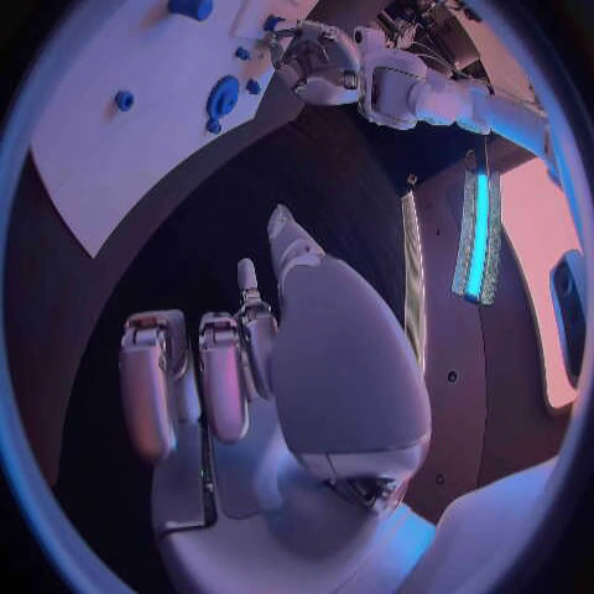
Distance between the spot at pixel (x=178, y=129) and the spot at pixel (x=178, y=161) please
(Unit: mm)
About 57 mm
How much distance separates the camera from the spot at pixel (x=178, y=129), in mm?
About 156 mm
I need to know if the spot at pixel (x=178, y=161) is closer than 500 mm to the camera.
Yep
